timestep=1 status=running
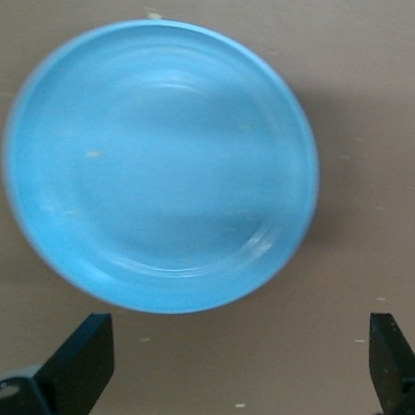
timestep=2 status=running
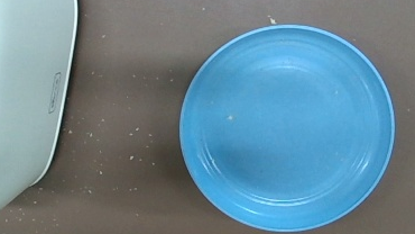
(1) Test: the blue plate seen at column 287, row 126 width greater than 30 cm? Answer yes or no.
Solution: No
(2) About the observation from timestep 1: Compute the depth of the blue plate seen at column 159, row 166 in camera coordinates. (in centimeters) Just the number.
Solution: 30.1
